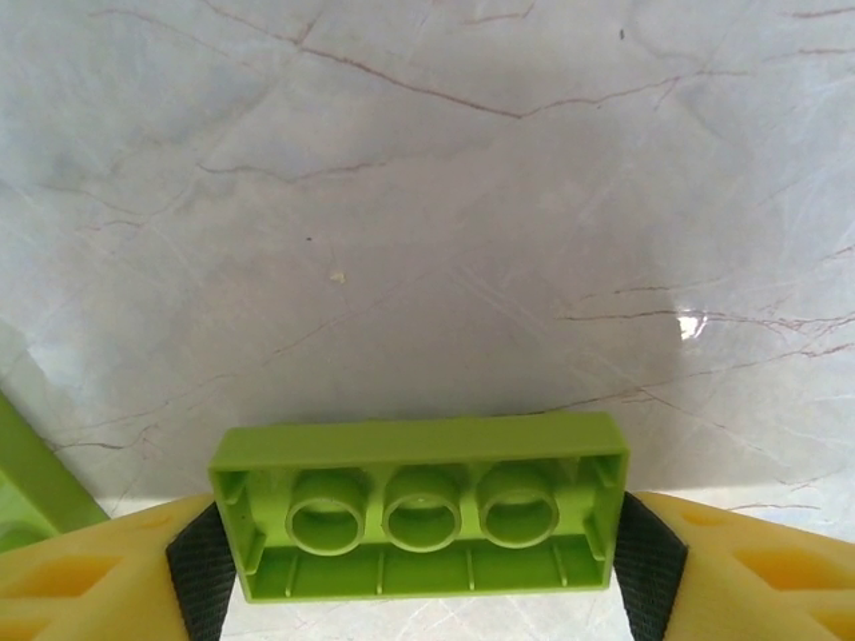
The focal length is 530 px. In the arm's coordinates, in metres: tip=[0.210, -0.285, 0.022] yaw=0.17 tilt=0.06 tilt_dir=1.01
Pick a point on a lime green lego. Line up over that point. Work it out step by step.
Lime green lego: at (421, 508)
Going straight down, the gripper lands at: (424, 520)
Offset right in the picture ≈ 0.000 m
Offset up in the picture ≈ 0.004 m
Picture right, in the arm's axes = (cos(yaw), sin(yaw)) = (cos(0.17), sin(0.17)) = (0.986, 0.169)
Picture up, in the arm's axes = (-sin(yaw), cos(yaw)) = (-0.169, 0.986)
Move = offset right × picture right + offset up × picture up = 0.000 × (0.986, 0.169) + 0.004 × (-0.169, 0.986) = (-0.001, 0.004) m
New position = tip + move = (0.210, -0.285) + (-0.001, 0.004) = (0.209, -0.281) m
Length of the move = √((-0.001)² + 0.004²) = 0.004 m
Lined up before the move (within 0.02 m)? 0.004 < 0.02, so yes
